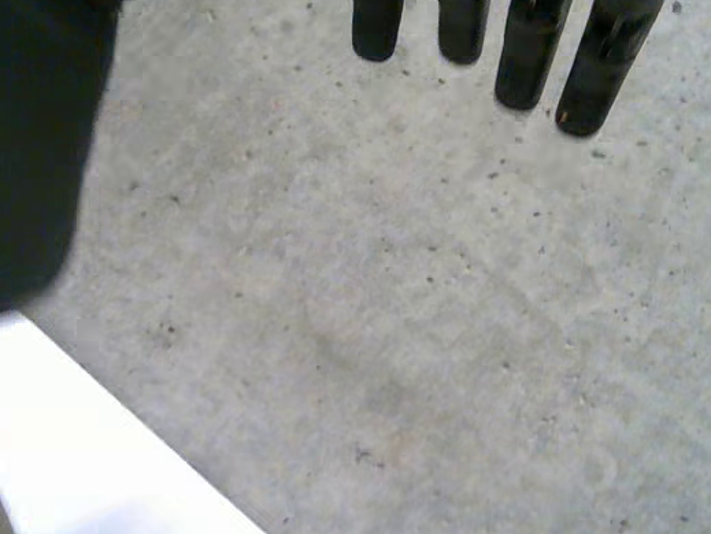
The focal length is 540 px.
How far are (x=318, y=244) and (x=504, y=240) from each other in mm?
164

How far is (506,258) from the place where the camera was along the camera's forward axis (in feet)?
1.558

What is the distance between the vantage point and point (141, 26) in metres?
0.490

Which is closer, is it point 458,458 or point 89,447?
point 89,447

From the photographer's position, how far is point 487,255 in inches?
18.72

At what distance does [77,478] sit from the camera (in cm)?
35.6

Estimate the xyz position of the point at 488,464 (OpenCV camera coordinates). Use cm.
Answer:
(11.5, 17.2, 47.3)

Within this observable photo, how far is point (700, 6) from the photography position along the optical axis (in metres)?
0.473

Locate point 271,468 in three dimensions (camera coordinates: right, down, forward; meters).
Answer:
(-0.073, 0.177, 0.479)

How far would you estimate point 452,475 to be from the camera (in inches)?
18.64

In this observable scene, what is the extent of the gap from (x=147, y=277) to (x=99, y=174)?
105 millimetres

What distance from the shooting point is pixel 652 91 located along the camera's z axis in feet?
1.554

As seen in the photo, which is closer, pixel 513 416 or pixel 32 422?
pixel 32 422

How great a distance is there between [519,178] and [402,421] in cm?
23.7

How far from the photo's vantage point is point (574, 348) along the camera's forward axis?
0.472 metres

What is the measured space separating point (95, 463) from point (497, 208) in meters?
0.375

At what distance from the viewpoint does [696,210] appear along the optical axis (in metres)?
0.470

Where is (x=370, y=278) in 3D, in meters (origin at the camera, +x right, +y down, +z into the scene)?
(0.013, 0.010, 0.479)

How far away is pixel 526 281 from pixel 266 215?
0.237 m

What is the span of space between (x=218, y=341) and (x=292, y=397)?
0.082m
